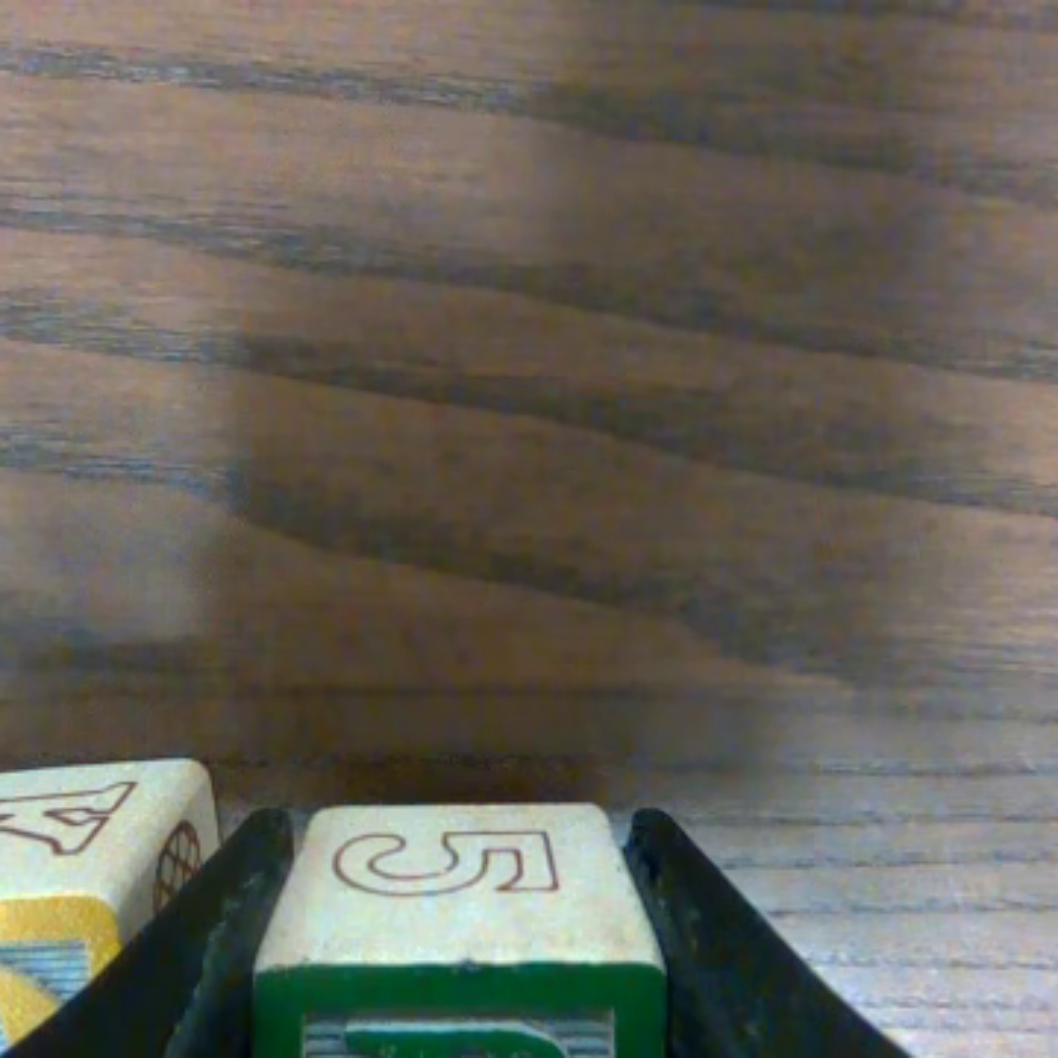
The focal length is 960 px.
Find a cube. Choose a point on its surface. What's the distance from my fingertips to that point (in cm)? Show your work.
Where the fingertips would meet: pixel (435, 868), depth ≈ 9.5 cm
Cube: pixel (459, 944), depth ≈ 7.1 cm
Forward = object depth − fingertip depth = 7.1 − 9.5 = -2.4 cm
Right of the fingertips ≈ 0.2 cm
Down from the fingertips ≈ -0.3 cm
Total distance = √(forward² + right² + down²) = √((-2.4)² + 0.2² + (-0.3)²) = 2.4 cm
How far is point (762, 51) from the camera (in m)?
0.095
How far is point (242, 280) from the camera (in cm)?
9.8
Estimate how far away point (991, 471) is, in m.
0.101
